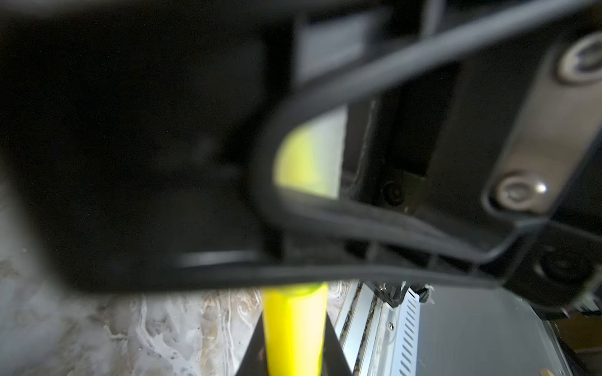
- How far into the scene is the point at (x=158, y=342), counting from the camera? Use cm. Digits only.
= 17.9
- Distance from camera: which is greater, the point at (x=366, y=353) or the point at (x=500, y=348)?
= point at (x=500, y=348)
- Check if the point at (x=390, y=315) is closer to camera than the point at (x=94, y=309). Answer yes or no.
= No.
